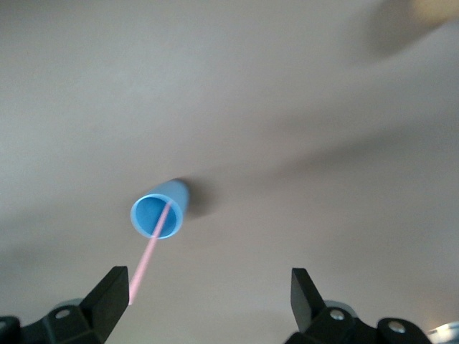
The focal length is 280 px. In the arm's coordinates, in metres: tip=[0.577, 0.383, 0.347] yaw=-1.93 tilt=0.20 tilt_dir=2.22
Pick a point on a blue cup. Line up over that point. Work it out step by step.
Blue cup: at (147, 209)
Where the gripper would land: (244, 150)
Gap right in the image: about -0.166 m
Gap up in the image: about -0.093 m
Image right, in the arm's axes = (cos(yaw), sin(yaw)) = (cos(-1.93), sin(-1.93)) = (-0.352, -0.936)
Image up, in the arm's axes = (-sin(yaw), cos(yaw)) = (0.936, -0.352)
Move = gap right * image right + gap up * image up = -0.166 * (-0.352, -0.936) + (-0.093) * (0.936, -0.352) = (-0.029, 0.188) m
Target = tip + move = (0.577, 0.383) + (-0.029, 0.188) = (0.548, 0.571) m
Distance to move = sqrt((-0.029)^2 + 0.188^2) = 0.190 m
Lined up to begin with (within 0.02 m)? 0.190 >= 0.02, so no
